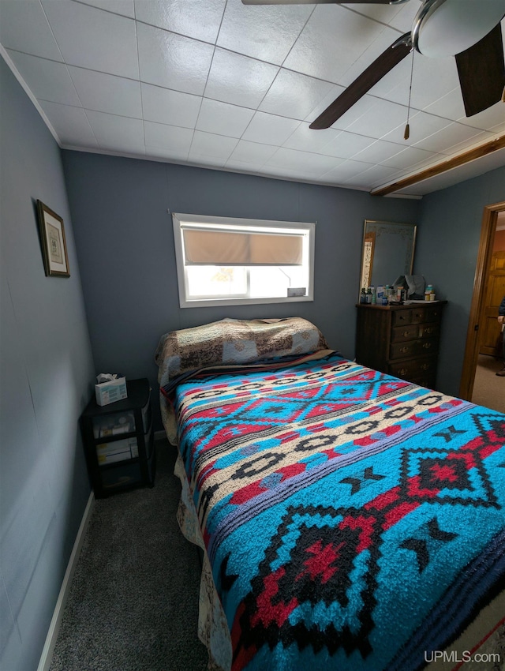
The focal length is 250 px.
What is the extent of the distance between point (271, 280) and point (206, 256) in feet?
2.58

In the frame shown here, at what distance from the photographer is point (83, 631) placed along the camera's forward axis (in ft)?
3.59

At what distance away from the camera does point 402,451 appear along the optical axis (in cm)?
110

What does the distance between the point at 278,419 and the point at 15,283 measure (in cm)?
141

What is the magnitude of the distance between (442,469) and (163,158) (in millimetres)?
2825

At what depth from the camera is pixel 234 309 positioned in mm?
2666

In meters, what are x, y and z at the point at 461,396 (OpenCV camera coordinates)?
(2.48, 0.73, 2.98)

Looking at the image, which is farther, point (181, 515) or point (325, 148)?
point (325, 148)

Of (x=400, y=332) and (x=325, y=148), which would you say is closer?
(x=325, y=148)

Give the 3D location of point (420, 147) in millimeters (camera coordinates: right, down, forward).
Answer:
(1409, -1582, 2104)

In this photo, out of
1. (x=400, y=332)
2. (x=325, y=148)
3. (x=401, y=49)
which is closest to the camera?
(x=401, y=49)

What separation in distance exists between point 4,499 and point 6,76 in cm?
185

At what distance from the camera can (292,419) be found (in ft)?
4.56

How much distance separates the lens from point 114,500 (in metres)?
1.78

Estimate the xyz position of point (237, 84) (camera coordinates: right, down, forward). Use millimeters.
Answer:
(-81, -1392, 1391)

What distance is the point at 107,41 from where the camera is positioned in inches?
44.4

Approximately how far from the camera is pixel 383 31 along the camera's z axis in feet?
3.65

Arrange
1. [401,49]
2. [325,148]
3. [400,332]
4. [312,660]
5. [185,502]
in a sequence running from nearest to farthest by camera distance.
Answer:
[312,660] < [401,49] < [185,502] < [325,148] < [400,332]

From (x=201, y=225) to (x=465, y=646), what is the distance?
2756 millimetres

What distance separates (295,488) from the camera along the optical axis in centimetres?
91

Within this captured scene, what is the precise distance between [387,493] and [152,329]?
217cm

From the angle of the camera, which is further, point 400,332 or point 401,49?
point 400,332

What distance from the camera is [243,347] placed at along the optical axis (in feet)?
7.33
